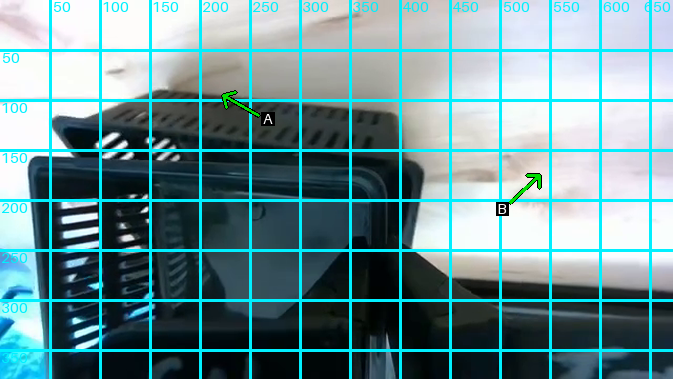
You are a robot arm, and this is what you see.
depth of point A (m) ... 0.18
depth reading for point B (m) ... 0.17
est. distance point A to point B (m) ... 0.17
